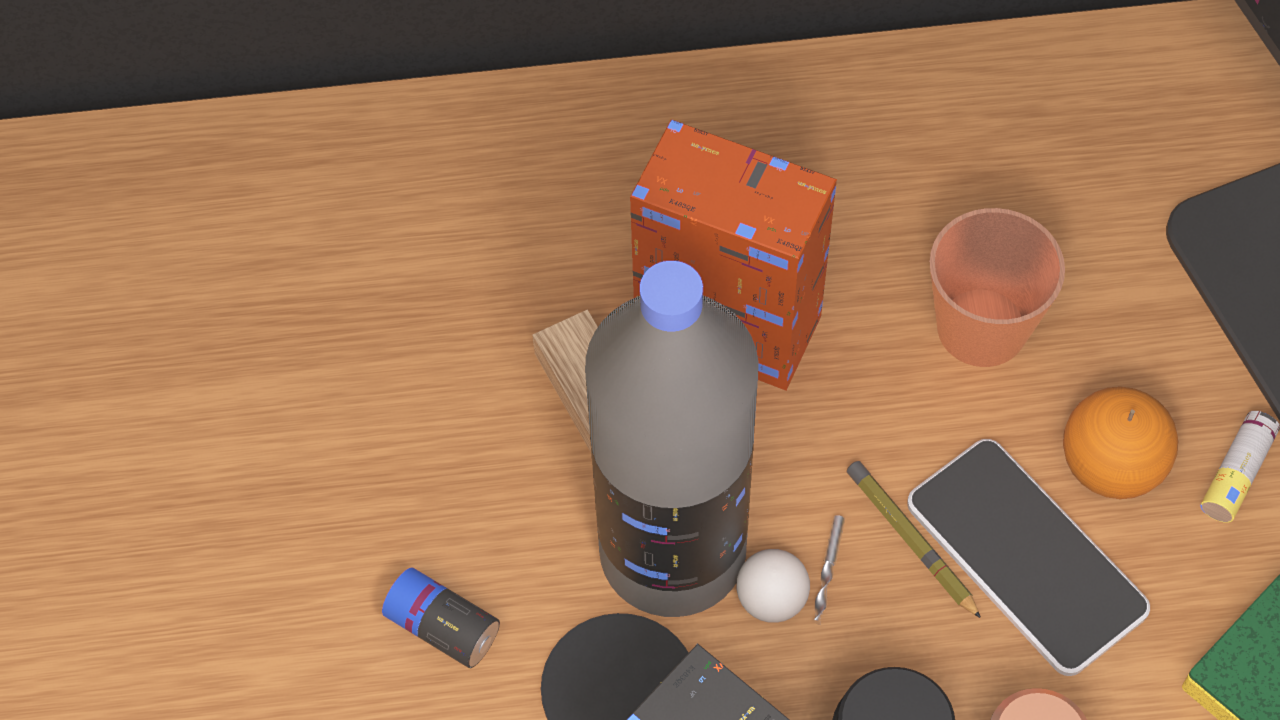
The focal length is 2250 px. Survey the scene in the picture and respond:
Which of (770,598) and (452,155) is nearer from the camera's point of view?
(770,598)

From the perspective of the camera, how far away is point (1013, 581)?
132.1 cm

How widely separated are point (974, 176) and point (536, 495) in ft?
1.184

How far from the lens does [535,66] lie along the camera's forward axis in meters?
1.511

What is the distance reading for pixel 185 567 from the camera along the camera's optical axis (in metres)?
1.342

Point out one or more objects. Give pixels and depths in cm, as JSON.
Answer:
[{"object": "bottle", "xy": [672, 443], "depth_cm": 111.8}, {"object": "box", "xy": [739, 236], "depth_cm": 125.8}]

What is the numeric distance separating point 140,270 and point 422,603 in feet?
1.030

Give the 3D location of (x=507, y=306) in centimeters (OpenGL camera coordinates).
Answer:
(-8.4, 3.4, -142.4)

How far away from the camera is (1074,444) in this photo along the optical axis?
132.3cm

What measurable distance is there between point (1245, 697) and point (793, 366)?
13.00 inches

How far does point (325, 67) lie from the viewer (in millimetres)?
1516

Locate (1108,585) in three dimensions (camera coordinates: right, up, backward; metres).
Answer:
(0.275, -0.132, -1.319)

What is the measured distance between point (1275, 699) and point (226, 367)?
0.659 meters

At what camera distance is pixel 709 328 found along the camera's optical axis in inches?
43.09

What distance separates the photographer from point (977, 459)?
1.359 meters

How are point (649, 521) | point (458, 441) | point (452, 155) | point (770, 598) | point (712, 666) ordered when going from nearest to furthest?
point (712, 666), point (649, 521), point (770, 598), point (458, 441), point (452, 155)

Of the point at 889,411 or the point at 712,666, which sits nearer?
the point at 712,666

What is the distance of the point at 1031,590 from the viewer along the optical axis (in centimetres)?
131.8
